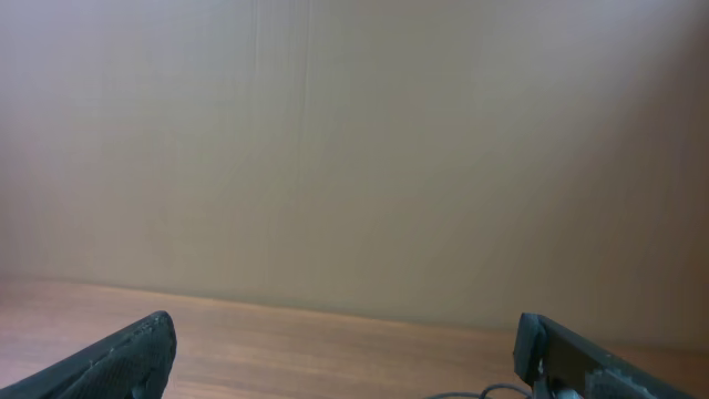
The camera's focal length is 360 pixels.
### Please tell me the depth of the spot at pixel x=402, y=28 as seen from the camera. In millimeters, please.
556 millimeters

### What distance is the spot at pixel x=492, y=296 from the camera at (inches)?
24.6 inches

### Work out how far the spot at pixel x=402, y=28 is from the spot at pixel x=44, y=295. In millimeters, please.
821 millimeters

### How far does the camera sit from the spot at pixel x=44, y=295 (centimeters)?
68.9 centimeters

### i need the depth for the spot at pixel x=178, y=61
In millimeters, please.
622 millimeters

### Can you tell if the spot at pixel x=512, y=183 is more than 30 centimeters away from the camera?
Yes

